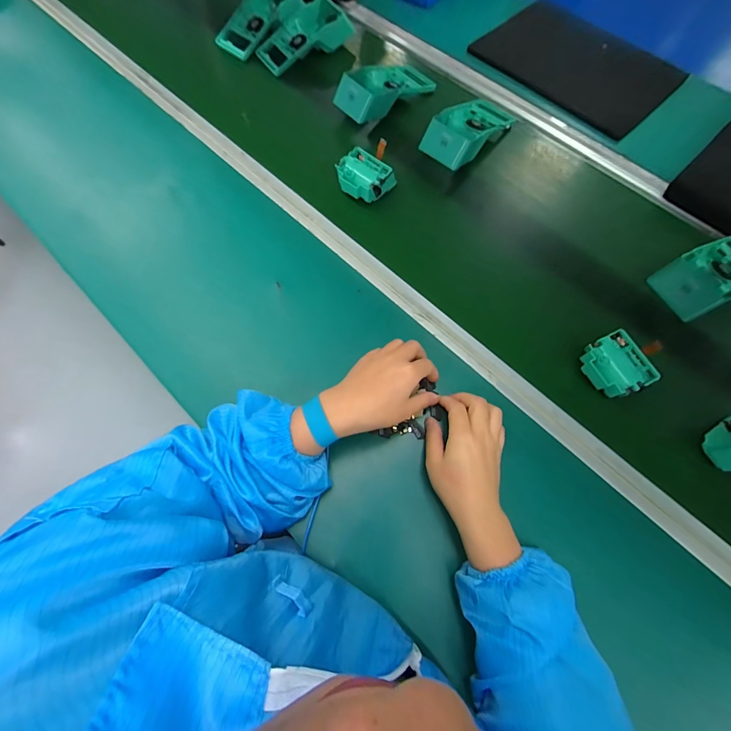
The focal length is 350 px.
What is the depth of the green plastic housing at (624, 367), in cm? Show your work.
Edge pixels: (596, 340), (636, 392)
Actual span ≈ 8.2 cm
Span in the image = √((636 - 596)² + (392 - 340)²) = 66 px
Distance = focal length · actual span / span in the image = 350 · 8.2 / 66 = 43.5 cm
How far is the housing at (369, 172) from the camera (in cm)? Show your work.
Edge pixels: (339, 160), (389, 192)
Actual span ≈ 9.3 cm
Span in the image = √((389 - 339)² + (192 - 160)²) = 59 px
Distance = focal length · actual span / span in the image = 350 · 9.3 / 59 = 55.2 cm
